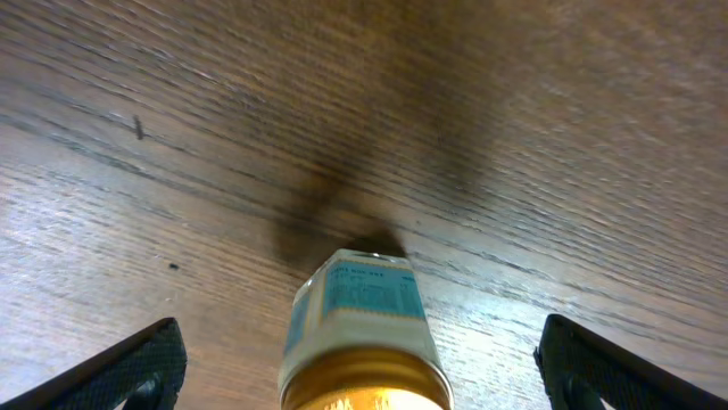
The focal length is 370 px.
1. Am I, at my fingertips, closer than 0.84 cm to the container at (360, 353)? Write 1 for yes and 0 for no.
0
